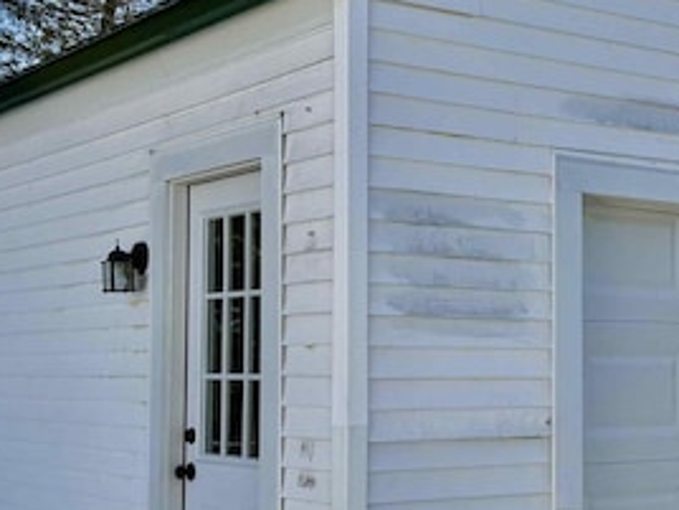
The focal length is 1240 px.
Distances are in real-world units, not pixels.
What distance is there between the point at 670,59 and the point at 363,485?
2.14m

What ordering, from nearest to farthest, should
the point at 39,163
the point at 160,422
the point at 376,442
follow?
the point at 376,442 → the point at 160,422 → the point at 39,163

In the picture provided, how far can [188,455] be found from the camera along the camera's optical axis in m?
5.03

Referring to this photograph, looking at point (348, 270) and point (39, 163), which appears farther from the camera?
point (39, 163)

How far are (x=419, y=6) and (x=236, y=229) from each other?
118 centimetres

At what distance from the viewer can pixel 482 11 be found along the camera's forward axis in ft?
14.6

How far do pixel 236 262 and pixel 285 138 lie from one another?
25.8 inches

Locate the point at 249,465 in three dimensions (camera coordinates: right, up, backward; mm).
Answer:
(-331, -785, -4671)

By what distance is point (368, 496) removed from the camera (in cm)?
400

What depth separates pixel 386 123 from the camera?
417 centimetres

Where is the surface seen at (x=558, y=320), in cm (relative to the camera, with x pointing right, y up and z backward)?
(79, -24, -443)

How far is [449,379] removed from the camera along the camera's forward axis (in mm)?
4213

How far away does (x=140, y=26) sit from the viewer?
5.19m

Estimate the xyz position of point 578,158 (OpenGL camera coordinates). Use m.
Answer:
(0.88, 0.36, -4.56)

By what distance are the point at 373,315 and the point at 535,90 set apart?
1089 mm

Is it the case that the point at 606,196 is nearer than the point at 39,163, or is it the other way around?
the point at 606,196

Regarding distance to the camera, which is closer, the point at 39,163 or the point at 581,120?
the point at 581,120

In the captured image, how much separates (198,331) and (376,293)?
120 centimetres

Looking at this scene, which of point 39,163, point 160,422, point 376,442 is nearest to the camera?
point 376,442

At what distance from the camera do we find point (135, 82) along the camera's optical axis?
217 inches

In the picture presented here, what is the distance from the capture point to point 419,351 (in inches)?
164

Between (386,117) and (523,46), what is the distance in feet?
2.21

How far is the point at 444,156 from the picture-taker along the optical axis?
14.0ft
